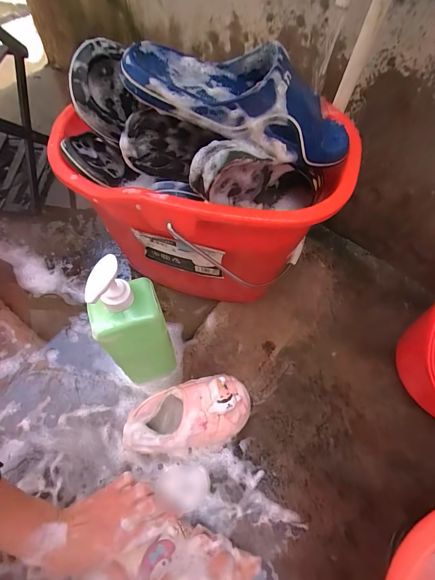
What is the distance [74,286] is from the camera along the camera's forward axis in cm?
62.8

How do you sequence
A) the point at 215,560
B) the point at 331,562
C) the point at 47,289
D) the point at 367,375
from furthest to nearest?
1. the point at 47,289
2. the point at 367,375
3. the point at 331,562
4. the point at 215,560

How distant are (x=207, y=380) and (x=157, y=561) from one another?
0.228 meters

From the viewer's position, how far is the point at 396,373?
56.0cm

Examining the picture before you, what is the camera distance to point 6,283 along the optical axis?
0.626 metres

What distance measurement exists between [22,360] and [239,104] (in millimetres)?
534

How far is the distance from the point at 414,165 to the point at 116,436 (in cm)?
65.0

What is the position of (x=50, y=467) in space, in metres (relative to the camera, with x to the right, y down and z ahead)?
(-0.249, 0.265, 0.465)

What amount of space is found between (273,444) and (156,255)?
354 mm

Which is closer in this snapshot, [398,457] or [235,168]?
[235,168]

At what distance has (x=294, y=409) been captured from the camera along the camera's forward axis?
523mm

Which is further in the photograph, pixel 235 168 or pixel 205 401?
pixel 205 401

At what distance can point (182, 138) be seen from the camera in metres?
0.394

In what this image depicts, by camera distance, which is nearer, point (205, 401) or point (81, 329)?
point (205, 401)

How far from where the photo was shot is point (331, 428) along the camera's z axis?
512mm

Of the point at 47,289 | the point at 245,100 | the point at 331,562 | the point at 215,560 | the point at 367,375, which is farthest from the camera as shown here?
the point at 47,289

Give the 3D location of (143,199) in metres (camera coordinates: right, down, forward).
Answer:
(-0.083, -0.102, 0.350)

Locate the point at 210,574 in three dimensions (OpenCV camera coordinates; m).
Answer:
(-0.008, 0.313, 0.344)

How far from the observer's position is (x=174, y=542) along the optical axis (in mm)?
404

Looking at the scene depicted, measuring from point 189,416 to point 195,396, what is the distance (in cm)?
3.0

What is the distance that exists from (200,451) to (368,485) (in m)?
0.261

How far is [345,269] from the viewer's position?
2.205ft

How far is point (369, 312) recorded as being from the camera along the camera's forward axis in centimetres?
61.9
